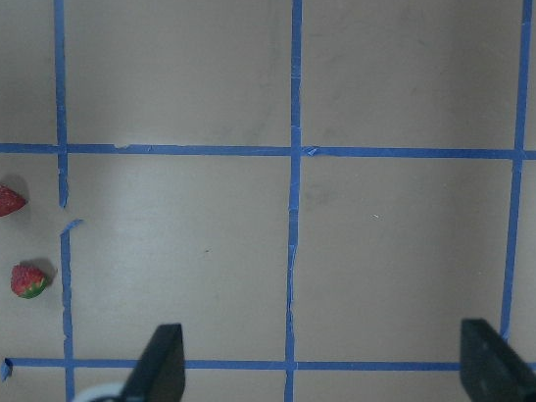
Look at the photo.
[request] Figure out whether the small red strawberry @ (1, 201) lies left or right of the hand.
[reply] Left for the small red strawberry @ (1, 201).
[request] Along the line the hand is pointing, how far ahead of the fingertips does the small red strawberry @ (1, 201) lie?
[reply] 29.2 centimeters along the approach axis.
